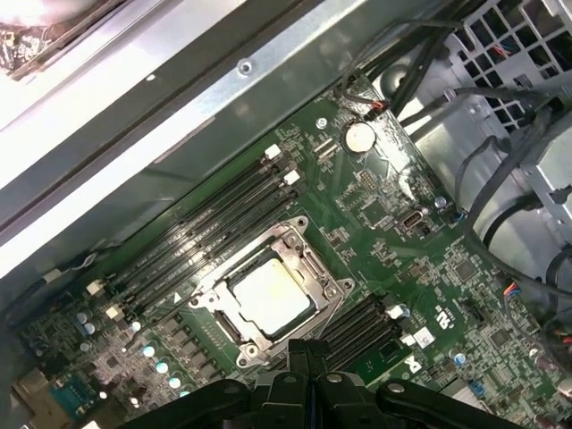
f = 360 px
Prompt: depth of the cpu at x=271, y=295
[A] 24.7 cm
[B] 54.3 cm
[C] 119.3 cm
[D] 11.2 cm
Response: A

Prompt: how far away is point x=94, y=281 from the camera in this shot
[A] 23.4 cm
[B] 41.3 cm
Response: A

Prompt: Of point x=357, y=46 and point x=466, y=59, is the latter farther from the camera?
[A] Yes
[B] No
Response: A

